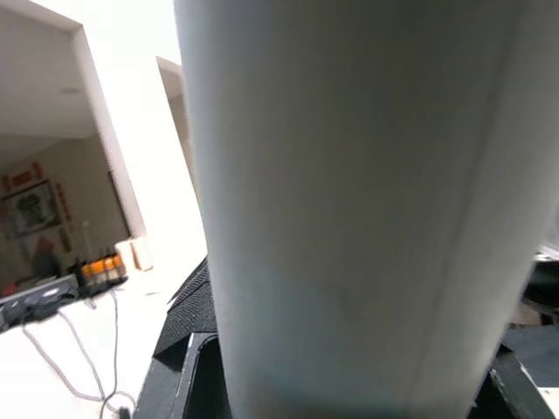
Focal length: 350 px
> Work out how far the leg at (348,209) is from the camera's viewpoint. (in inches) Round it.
approximately 2 inches
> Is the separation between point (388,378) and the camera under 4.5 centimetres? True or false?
false
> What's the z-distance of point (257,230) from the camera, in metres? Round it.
approximately 0.05 metres
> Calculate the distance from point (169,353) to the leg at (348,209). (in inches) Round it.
approximately 2 inches
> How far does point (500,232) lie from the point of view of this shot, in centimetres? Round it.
approximately 5 centimetres
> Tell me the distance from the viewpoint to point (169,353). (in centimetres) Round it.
approximately 7 centimetres
